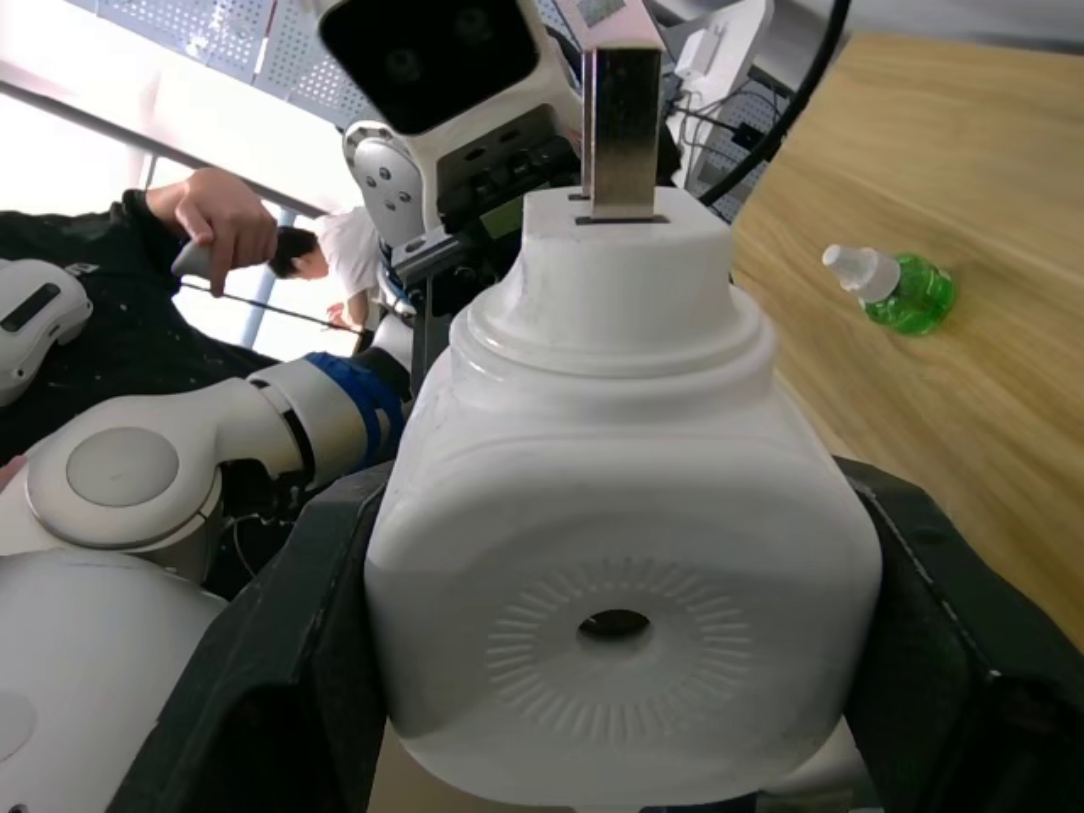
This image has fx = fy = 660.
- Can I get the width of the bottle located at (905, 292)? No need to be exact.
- 4 centimetres.
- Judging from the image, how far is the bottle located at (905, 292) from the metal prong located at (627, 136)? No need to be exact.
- 40 centimetres.
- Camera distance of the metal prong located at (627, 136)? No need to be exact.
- 7 centimetres.
